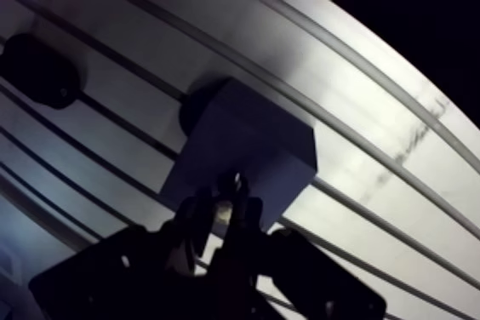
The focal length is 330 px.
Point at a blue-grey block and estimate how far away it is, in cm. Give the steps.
Position in the image: (251, 139)
Opposite edges: (188, 140), (315, 174)
Size in the image = √((315 - 188)² + (174 - 140)²) = 131 px
Physical size ≈ 7.6 cm
Depth = focal length × physical size / size in the image = 330 × 7.6 / 131 = 19.1 cm
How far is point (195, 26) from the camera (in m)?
0.223
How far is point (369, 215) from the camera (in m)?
0.293
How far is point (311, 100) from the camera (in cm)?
24.1
